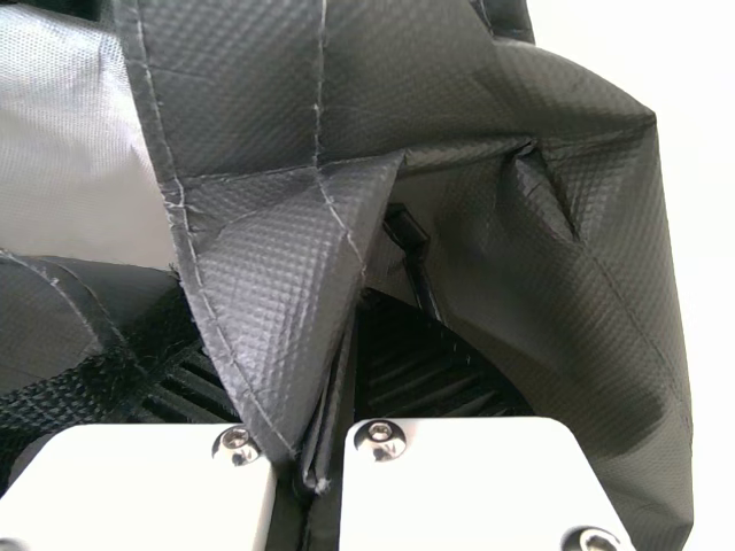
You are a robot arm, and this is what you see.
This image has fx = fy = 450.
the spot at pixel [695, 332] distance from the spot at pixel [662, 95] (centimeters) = 16.8
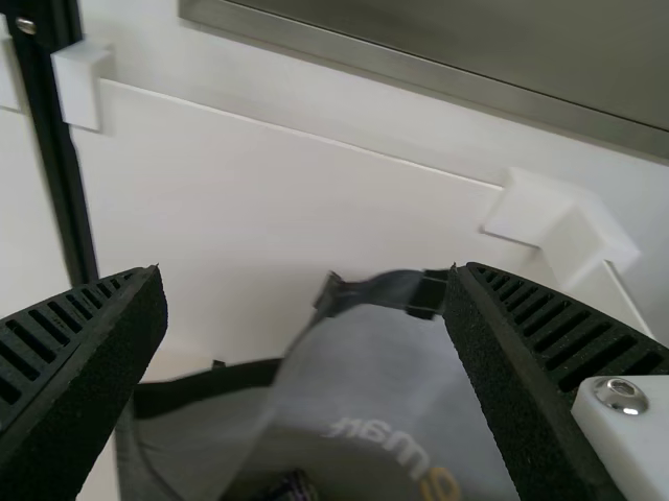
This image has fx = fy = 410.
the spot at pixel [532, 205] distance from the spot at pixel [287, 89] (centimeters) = 31.9
